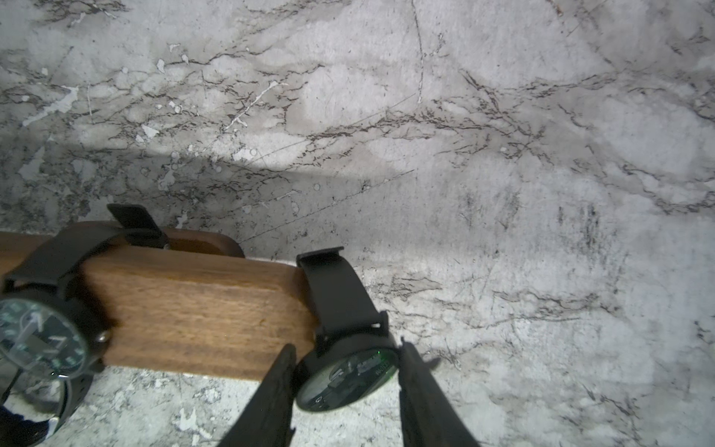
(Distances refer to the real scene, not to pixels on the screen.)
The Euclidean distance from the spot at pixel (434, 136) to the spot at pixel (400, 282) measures 10.8cm.
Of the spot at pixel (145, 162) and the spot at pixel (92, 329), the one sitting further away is the spot at pixel (145, 162).
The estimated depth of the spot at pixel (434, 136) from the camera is 19.4cm.
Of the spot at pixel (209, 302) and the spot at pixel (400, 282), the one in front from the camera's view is the spot at pixel (209, 302).
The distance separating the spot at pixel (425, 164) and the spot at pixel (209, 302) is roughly 16.4cm.
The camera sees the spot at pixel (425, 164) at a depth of 19.3cm.
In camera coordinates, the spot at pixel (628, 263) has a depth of 19.6cm.
